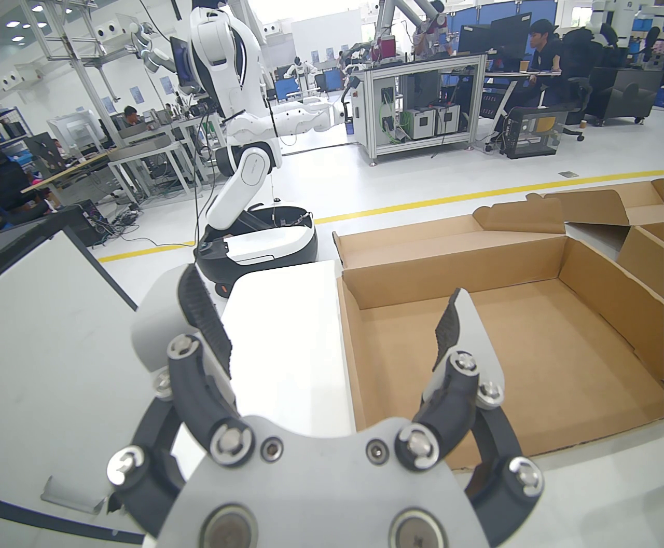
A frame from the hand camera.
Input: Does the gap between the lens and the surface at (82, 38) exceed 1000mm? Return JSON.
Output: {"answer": true}
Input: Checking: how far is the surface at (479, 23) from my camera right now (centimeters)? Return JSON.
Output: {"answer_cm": 266}
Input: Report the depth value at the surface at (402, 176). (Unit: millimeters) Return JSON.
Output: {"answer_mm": 2458}
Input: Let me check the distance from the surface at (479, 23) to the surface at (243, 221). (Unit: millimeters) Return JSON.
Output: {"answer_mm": 3784}
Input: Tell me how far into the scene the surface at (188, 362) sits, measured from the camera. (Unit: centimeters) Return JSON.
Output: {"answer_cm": 7}
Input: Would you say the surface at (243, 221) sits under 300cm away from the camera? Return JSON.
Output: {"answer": true}
